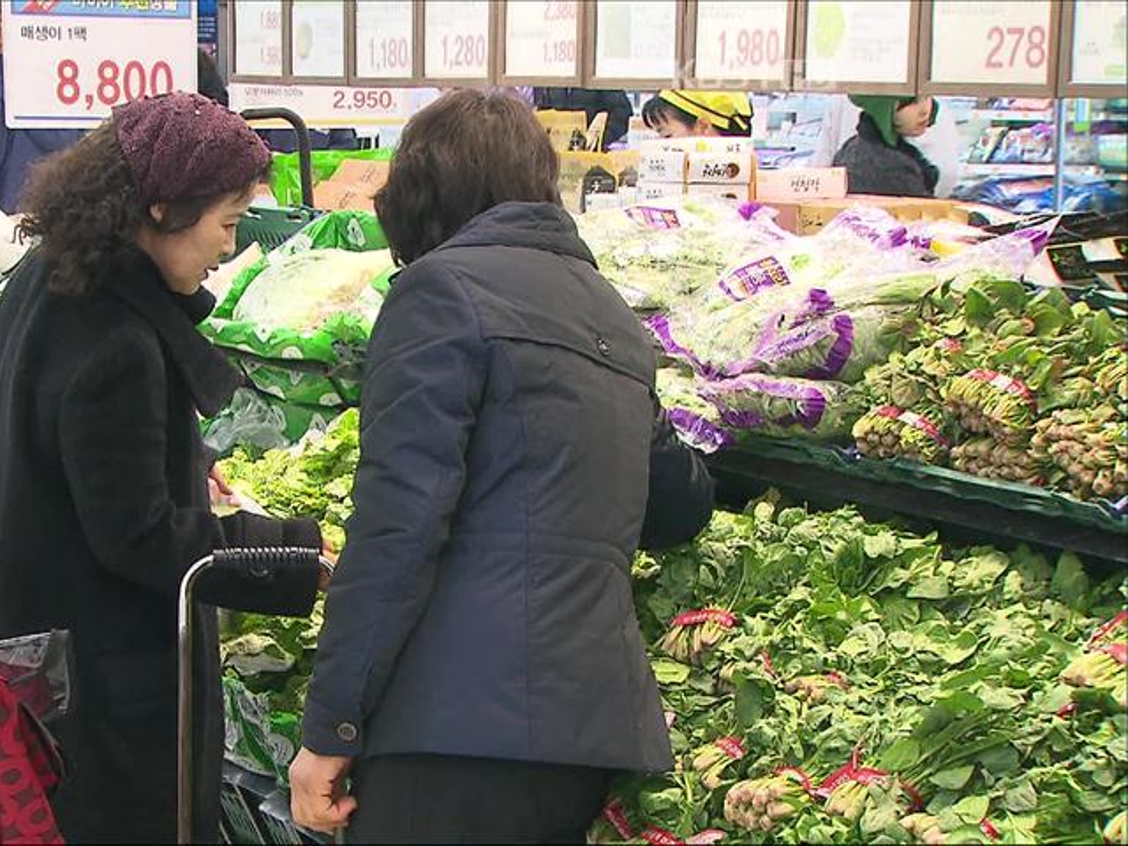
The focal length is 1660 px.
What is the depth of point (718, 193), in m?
5.508
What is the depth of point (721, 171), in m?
5.492
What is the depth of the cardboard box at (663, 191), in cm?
549.6
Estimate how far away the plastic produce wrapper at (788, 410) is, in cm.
336.3
